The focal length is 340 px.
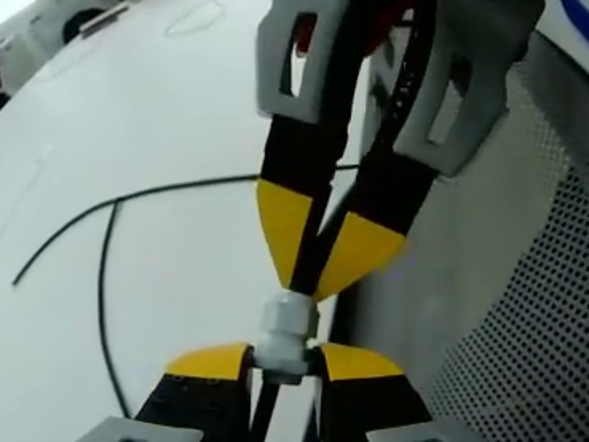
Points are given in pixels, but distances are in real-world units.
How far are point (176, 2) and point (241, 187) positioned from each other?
96.4cm

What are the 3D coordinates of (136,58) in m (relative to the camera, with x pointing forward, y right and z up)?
(0.692, -0.387, 0.394)

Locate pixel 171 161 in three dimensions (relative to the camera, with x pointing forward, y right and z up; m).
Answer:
(0.435, -0.168, 0.079)

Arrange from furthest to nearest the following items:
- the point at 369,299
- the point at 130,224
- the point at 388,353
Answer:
1. the point at 130,224
2. the point at 369,299
3. the point at 388,353

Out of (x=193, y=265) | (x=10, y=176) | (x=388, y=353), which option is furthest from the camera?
(x=10, y=176)

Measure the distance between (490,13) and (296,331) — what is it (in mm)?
111

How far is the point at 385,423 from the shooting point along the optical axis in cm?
6.8

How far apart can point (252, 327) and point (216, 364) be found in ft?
0.681

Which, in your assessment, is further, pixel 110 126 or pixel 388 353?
pixel 110 126

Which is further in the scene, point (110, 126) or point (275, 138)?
point (110, 126)

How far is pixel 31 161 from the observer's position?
0.527 meters

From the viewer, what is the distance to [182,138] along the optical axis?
1.510ft

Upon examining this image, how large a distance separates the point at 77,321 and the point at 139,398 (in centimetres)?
12.6

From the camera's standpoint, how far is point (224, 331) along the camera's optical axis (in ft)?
0.962

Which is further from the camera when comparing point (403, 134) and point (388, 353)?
point (388, 353)

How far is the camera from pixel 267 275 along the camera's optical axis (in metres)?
0.319

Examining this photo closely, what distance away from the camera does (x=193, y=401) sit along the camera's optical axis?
2.95 inches

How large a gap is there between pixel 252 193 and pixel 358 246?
28.6 centimetres

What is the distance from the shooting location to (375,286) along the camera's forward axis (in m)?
0.295

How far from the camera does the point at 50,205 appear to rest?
43.8 cm

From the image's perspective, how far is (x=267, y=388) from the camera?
10.6 cm

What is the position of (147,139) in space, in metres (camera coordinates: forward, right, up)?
(0.476, -0.227, 0.123)

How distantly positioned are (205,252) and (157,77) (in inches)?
17.65
